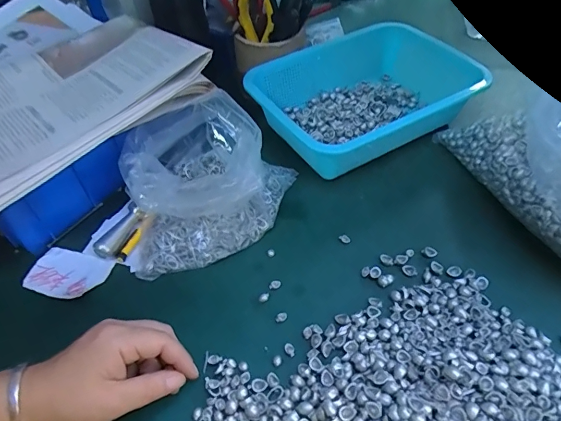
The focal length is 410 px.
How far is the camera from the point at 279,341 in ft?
1.18

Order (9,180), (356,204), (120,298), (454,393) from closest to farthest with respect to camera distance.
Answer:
1. (454,393)
2. (9,180)
3. (120,298)
4. (356,204)

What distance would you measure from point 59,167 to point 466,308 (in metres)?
0.39

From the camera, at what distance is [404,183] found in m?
0.48

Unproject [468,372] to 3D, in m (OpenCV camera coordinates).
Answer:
(0.147, 0.126, 0.323)

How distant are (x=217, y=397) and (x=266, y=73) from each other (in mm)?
377

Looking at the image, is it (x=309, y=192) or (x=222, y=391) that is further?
(x=309, y=192)

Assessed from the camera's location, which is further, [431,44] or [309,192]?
[431,44]

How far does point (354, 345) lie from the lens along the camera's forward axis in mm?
352

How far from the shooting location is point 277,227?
445 mm

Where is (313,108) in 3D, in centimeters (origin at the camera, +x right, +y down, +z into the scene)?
(4.5, -13.8, 55.8)

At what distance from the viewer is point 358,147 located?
0.44 meters

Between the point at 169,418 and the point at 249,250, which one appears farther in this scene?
the point at 249,250

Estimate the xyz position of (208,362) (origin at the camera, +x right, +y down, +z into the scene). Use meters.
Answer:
(-0.060, 0.128, 0.349)

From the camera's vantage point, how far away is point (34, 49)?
55.1 centimetres

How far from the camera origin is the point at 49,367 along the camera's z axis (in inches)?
11.74

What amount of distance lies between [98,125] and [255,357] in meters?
0.26

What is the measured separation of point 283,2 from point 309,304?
349 mm

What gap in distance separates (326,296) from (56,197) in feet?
1.08

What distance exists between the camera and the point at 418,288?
386 mm

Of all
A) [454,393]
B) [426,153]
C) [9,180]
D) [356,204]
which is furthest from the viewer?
[426,153]

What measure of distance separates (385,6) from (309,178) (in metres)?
0.47

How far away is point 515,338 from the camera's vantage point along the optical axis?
35.1cm
